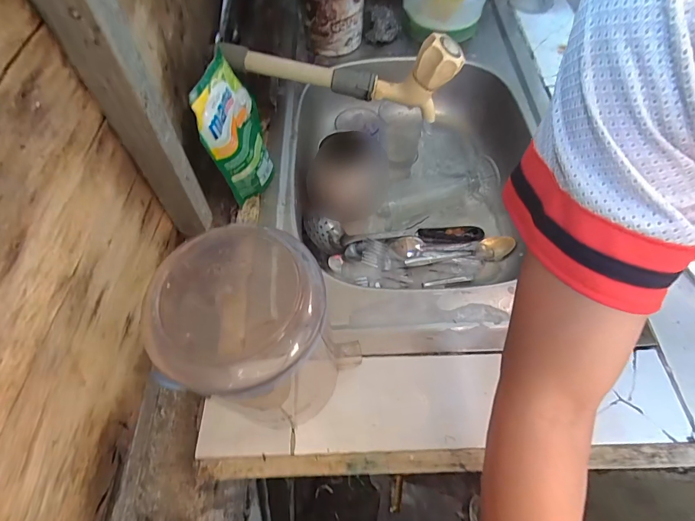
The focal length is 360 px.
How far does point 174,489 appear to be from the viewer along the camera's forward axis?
350mm

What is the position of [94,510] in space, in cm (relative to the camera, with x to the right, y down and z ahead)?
(-21.1, 20.9, 29.7)

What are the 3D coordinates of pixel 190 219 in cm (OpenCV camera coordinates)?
(-17.3, -4.5, 39.1)

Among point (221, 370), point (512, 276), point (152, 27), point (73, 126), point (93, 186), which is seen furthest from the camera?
point (512, 276)

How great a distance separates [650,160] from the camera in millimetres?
164

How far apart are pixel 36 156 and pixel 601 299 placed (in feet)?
1.083

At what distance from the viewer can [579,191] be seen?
18.3 centimetres

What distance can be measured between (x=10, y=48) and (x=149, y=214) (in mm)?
178

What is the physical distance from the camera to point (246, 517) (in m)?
0.510

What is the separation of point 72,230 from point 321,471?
0.294 metres

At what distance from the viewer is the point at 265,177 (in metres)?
0.502

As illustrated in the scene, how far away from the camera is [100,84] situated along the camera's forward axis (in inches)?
9.64

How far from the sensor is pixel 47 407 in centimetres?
23.4

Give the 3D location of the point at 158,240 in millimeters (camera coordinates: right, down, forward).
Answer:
(-199, -21, 374)

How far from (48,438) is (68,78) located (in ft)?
0.786

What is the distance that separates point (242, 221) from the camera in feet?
1.591

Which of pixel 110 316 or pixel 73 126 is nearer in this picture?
pixel 73 126

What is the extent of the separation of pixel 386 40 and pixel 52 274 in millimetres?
673

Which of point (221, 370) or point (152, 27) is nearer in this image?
point (221, 370)

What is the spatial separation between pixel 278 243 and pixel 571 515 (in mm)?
253

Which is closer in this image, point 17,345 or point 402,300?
point 17,345

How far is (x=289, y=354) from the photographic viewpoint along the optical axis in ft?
0.696

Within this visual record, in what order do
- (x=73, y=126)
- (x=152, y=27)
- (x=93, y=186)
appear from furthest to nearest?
(x=152, y=27)
(x=93, y=186)
(x=73, y=126)
